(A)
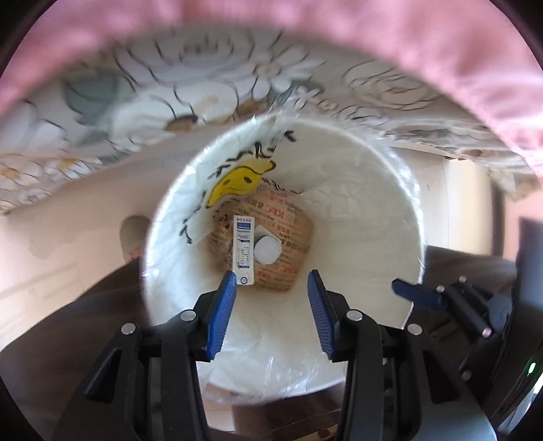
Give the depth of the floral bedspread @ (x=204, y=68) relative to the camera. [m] About 0.075 m
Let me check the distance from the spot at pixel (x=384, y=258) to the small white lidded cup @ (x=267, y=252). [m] About 0.201 m
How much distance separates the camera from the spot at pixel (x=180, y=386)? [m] About 0.042 m
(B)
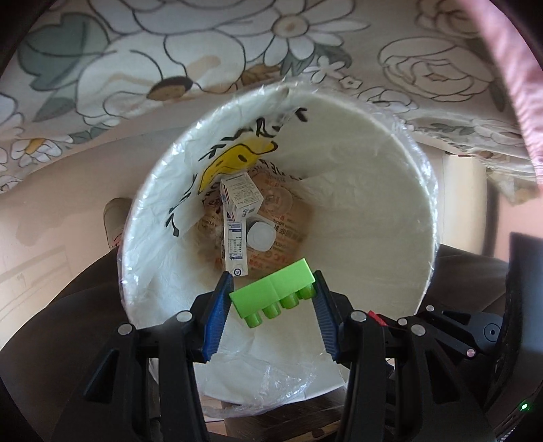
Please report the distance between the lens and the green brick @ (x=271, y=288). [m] About 0.099 m
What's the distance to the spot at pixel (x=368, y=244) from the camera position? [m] About 0.225 m
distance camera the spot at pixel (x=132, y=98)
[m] About 0.068 m
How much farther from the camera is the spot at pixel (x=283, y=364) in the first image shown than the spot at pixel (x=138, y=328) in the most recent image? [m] 0.076 m
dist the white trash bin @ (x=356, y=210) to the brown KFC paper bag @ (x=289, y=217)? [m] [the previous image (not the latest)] About 0.193 m
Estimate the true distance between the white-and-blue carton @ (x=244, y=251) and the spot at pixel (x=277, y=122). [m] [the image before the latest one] About 0.254 m
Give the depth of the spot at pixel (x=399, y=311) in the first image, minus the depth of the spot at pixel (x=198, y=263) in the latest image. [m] -0.104 m
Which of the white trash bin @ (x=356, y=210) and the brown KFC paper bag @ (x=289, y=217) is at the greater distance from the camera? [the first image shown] The brown KFC paper bag
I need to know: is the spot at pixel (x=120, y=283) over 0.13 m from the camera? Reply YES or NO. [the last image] NO
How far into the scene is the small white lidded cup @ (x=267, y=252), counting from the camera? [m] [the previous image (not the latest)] About 0.360 m
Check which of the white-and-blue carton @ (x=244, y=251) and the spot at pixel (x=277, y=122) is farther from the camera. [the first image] The white-and-blue carton @ (x=244, y=251)
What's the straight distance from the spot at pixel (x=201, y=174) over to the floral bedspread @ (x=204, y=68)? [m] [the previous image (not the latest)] About 0.081 m
